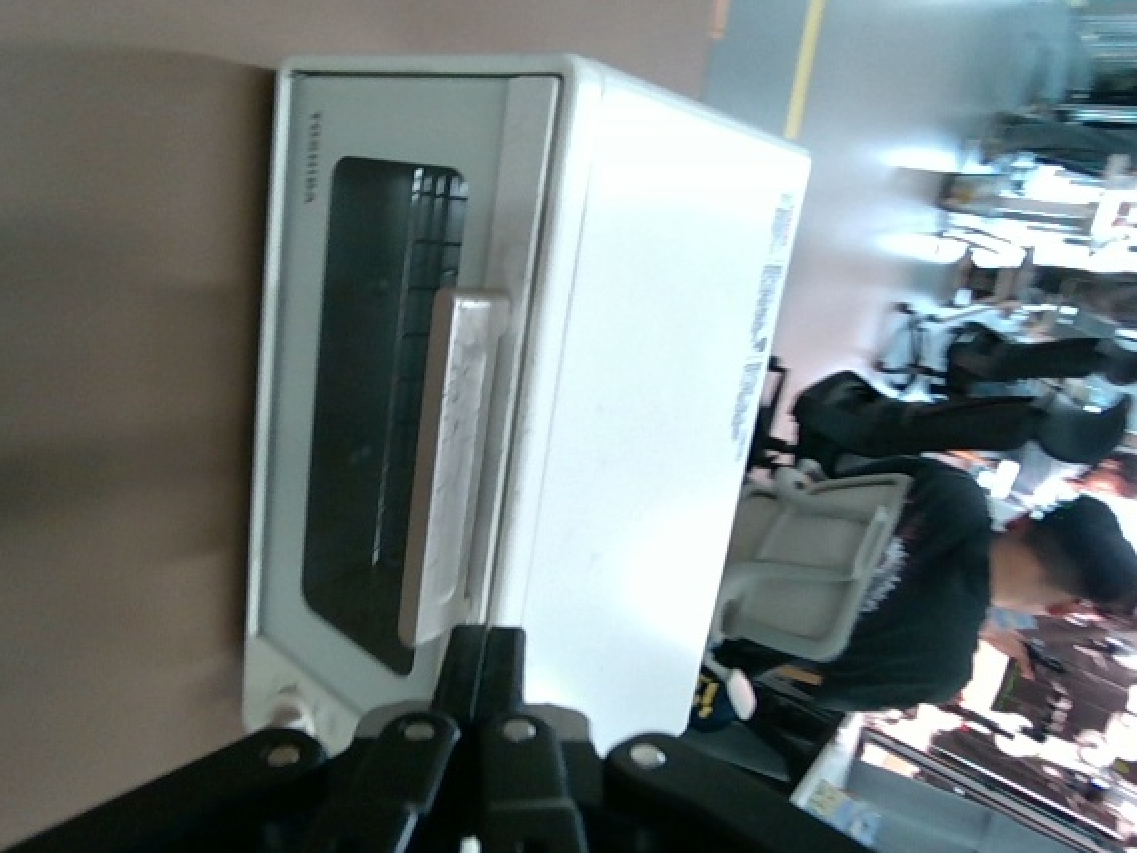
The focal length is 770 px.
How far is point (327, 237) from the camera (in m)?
0.36
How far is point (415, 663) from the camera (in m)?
0.33
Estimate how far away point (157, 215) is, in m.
0.36
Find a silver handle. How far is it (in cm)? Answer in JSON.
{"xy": [469, 319], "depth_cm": 26.4}
